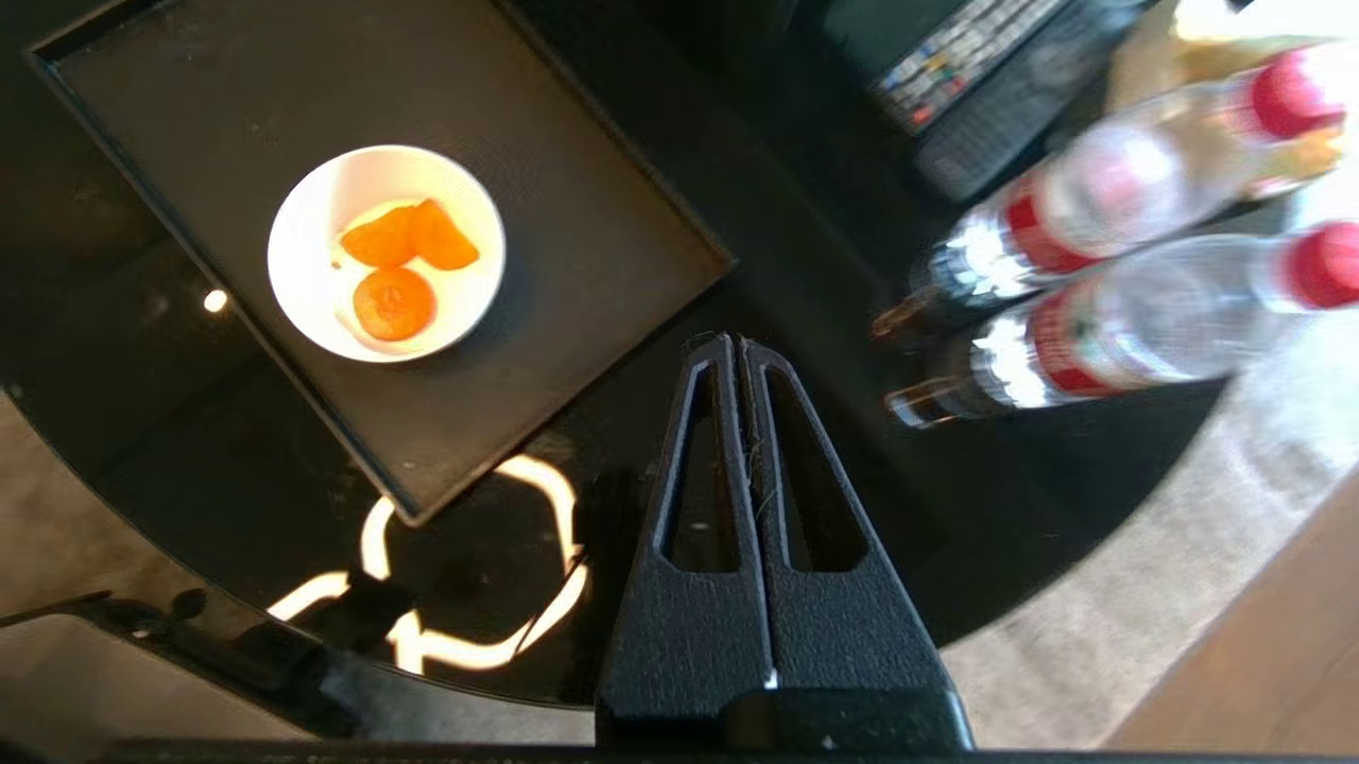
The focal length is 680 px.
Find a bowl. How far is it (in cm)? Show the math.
Pixel: (375, 178)
Edge pixels: (268, 254), (504, 254)
Apparent span = 504 - 268 = 236 px
Physical span ≈ 12.5 cm
Distance = focal length * physical span / apparent span = 680 * 12.5 / 236 = 36.0 cm
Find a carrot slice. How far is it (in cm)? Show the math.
Pixel: (441, 245)
Edge pixels: (414, 214), (461, 268)
Apparent span = sqrt((461 - 414)^2 + (268 - 214)^2) = 72 px
Physical span ≈ 4.3 cm
Distance = focal length * physical span / apparent span = 680 * 4.3 / 72 = 40.6 cm
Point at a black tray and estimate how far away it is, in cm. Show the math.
Pixel: (224, 91)
Edge pixels: (224, 288), (528, 41)
Apparent span = sqrt((528 - 224)^2 + (288 - 41)^2) = 392 px
Physical span ≈ 24.3 cm
Distance = focal length * physical span / apparent span = 680 * 24.3 / 392 = 42.2 cm
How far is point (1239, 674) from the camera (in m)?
0.889
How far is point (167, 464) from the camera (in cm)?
38.0
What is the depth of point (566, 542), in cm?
40.1
